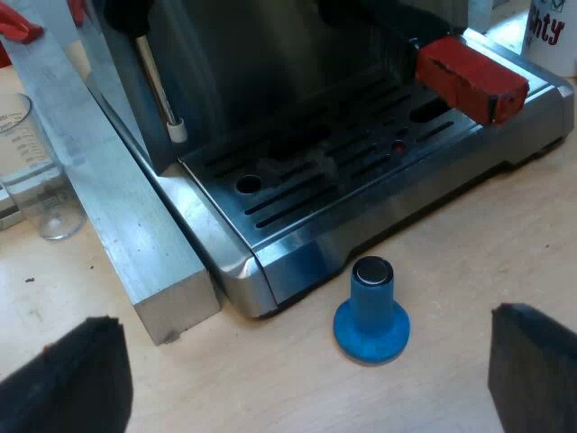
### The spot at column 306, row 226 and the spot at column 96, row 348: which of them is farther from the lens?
the spot at column 306, row 226

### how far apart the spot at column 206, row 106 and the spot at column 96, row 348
12.9 in

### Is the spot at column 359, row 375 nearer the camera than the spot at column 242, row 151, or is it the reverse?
the spot at column 359, row 375

